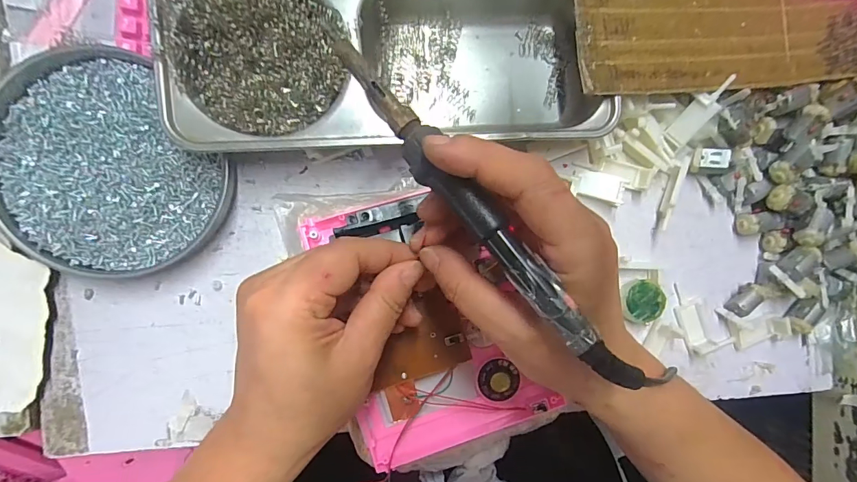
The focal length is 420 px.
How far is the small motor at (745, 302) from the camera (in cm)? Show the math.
Endpoints: (732, 313), (760, 285)
True size ≈ 3.3 cm
Size in the image = √((760 - 732)² + (313 - 285)²) = 40 px
Depth = focal length · true size / size in the image = 420 · 3.3 / 40 = 34.6 cm
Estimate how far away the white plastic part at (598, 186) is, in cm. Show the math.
Endpoints: (575, 178), (624, 193)
True size ≈ 3.9 cm
Size in the image = √((624 - 575)² + (193 - 178)²) = 51 px
Depth = focal length · true size / size in the image = 420 · 3.9 / 51 = 32.1 cm
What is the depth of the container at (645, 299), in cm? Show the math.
Endpoints: (645, 278), (645, 325)
True size ≈ 3.6 cm
Size in the image = 325 - 278 = 47 px
Depth = focal length · true size / size in the image = 420 · 3.6 / 47 = 32.2 cm
